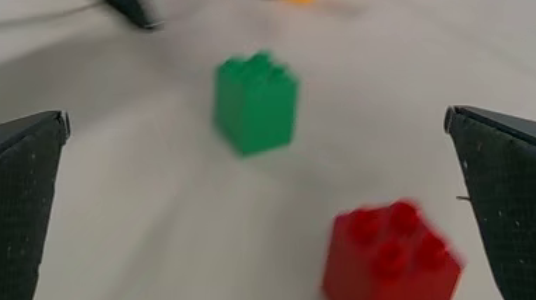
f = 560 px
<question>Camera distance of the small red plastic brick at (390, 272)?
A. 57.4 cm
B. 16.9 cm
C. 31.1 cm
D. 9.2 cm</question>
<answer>B</answer>
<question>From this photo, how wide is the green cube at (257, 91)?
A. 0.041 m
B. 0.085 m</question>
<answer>A</answer>
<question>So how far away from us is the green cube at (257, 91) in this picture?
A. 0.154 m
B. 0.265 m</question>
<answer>B</answer>
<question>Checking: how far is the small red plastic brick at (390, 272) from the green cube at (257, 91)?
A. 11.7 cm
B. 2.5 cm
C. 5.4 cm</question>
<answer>A</answer>
